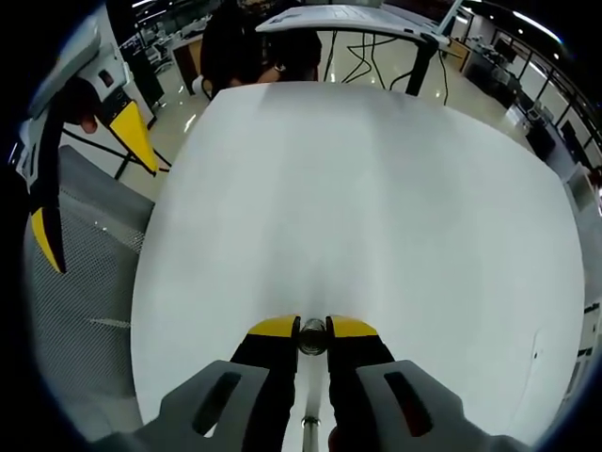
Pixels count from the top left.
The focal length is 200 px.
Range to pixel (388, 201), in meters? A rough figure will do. 0.20 m
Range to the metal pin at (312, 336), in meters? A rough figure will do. 0.10 m
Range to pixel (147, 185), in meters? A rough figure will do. 1.13 m
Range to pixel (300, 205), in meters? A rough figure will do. 0.19 m
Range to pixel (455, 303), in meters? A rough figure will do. 0.15 m
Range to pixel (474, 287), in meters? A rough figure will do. 0.16 m
